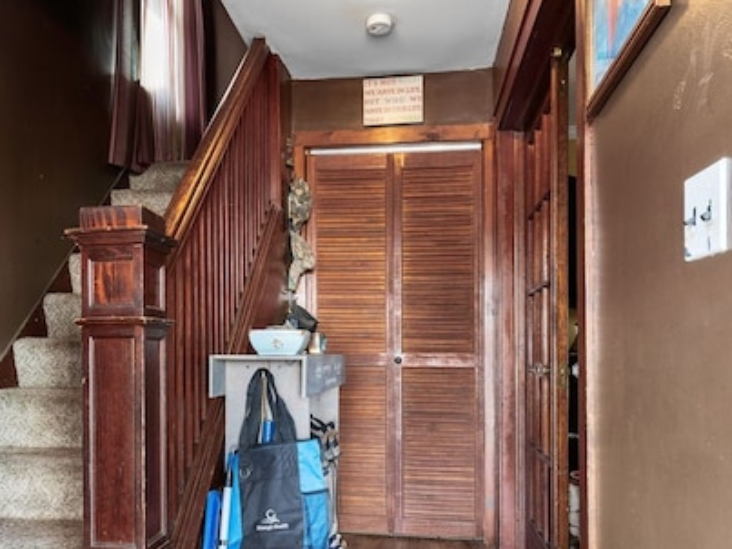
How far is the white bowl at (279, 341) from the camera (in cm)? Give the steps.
Endpoints: (248, 339), (309, 339)
Physical size ≈ 23.1 cm
Apparent size = 309 − 248 = 61 px
Focal length ≈ 640 px
Depth = focal length × physical size / apparent size = 640 × 23.1 / 61 = 242.4 cm
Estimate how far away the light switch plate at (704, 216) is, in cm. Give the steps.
Endpoints: (707, 166), (707, 257)
Physical size ≈ 12.5 cm
Apparent size = 257 − 166 = 91 px
Depth = focal length × physical size / apparent size = 640 × 12.5 / 91 = 87.9 cm
